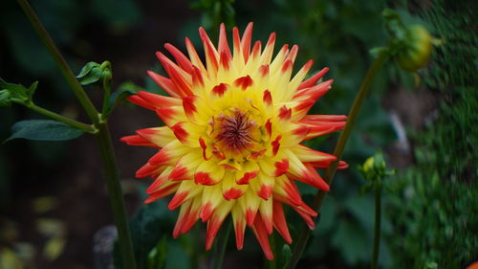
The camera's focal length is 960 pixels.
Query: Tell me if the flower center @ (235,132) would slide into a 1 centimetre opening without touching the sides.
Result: no
